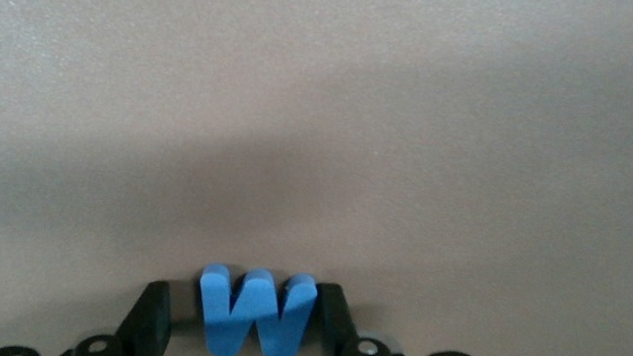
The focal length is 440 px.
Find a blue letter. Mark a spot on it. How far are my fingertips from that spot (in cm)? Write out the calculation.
Where the fingertips would meet: at (245, 320), depth ≈ 16.4 cm
Blue letter: at (227, 320), depth ≈ 14.2 cm
Forward = object depth - fingertip depth = 14.2 - 16.4 = -2.2 cm
Right of the fingertips ≈ -0.4 cm
Down from the fingertips ≈ -0.8 cm
Straight-line distance = sqrt(forward^2 + right^2 + down^2) = sqrt((-2.2)^2 + (-0.4)^2 + (-0.8)^2) = 2.4 cm
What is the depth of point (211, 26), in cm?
13.1
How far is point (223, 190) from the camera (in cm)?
14.1
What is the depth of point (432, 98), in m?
0.135
